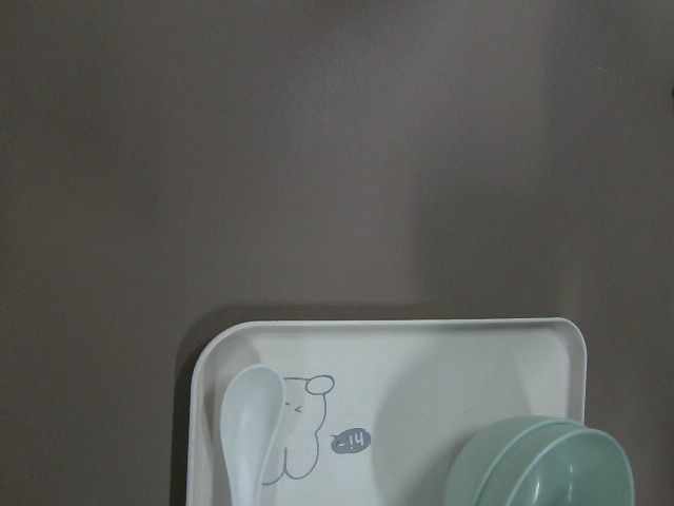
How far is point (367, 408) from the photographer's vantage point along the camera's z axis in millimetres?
320

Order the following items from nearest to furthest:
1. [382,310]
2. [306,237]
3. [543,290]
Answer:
[306,237], [382,310], [543,290]

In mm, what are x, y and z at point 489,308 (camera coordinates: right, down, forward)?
(113, 39, 364)

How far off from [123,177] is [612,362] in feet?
1.350

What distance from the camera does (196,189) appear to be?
0.272 meters

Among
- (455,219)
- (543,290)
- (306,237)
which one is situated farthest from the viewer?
(543,290)

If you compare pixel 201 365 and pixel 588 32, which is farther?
pixel 588 32

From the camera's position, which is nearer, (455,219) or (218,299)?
(218,299)

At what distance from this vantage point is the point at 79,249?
24.7 cm

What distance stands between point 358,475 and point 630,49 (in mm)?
422

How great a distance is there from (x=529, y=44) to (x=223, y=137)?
9.96 inches

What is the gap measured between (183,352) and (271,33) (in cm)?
19.1

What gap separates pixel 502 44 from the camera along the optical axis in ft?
1.199

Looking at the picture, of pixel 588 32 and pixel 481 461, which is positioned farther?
pixel 588 32

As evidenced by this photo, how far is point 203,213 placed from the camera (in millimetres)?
274

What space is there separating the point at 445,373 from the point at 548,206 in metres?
0.158

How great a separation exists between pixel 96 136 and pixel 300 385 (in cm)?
17.9

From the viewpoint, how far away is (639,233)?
439mm

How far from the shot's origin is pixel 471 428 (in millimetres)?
357

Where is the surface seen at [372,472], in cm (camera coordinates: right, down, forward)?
(2.3, 14.2, 32.2)

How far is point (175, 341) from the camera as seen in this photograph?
26.8 centimetres

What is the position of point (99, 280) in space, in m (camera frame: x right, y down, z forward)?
(-0.122, 0.013, 0.252)

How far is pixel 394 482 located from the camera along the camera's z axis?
1.082 ft
